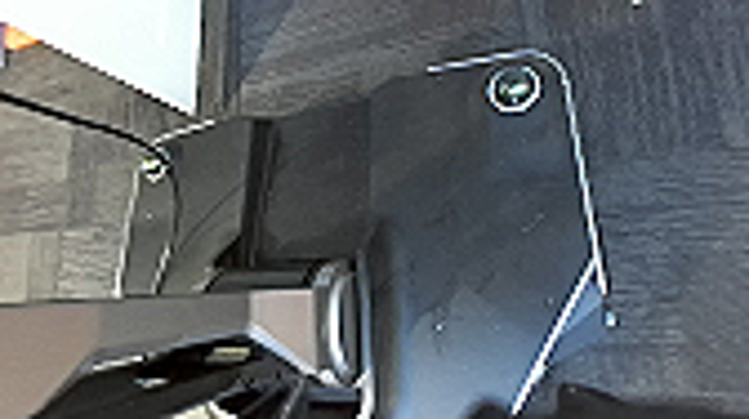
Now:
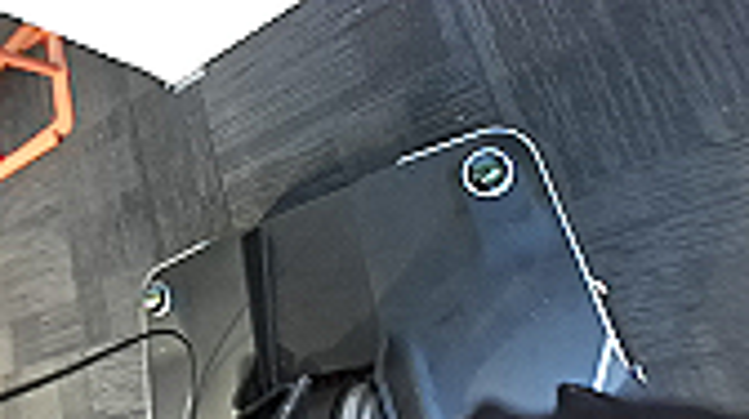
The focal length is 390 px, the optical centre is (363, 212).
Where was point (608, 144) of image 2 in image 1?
[628, 128]
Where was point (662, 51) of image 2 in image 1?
[703, 49]
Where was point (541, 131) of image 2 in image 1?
hidden
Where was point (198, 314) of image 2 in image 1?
[192, 185]
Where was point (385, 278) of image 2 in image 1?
[387, 176]
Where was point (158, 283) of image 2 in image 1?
[159, 149]
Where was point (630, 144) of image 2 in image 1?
[649, 133]
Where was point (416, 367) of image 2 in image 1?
[397, 262]
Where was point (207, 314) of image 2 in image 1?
[200, 186]
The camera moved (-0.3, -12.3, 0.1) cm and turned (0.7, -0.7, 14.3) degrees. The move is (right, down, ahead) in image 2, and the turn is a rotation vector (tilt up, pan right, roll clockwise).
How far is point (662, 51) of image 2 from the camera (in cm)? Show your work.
Match in image 1: (703, 49)
Lens distortion: small
Without the rotation = (703, 49) rotated by (-0.7, 0.7, -14.3) degrees = (659, -27)
Parallax in y = -27 - 51 = -78 px
Pixels from centre = -27 - 212 = -239 px
Depth = (focal length * move down - pixels from centre * move ahead) / parallax = (390 * (-12.3) - (-239) * 0.1) / (-78) = (-4797 - (-23.9)) / (-78) = -4773.1 / (-78) = 61.2 cm
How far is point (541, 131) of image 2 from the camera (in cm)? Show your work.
Match in image 1: hidden, so can't triangulate
Depth by eye ≈ 66.7 cm
